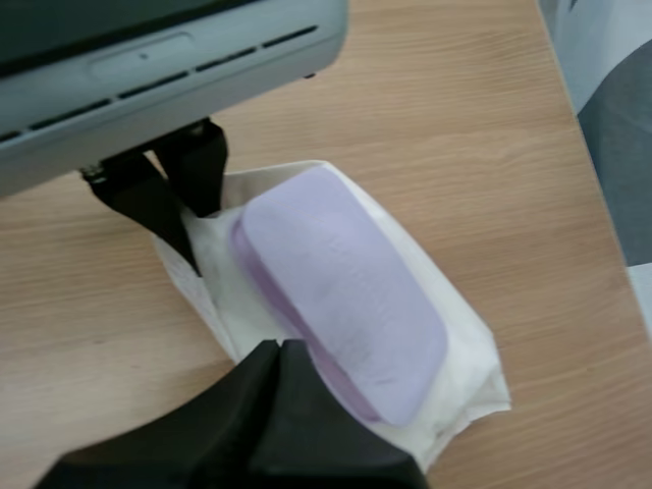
The image puts the spot at pixel (191,155) at a depth of 15.2cm.
From the viewpoint of this photo, the spot at pixel (612,194) is 31.8cm away.
The depth of the spot at pixel (547,222) is 30.5cm.
The camera is separated from the spot at pixel (584,297) by 29.7cm.
The distance from the spot at pixel (61,232) to the spot at pixel (257,123) is 14.1cm.
Going straight from the spot at pixel (191,155) to the spot at pixel (547,222) covers 27.2cm.
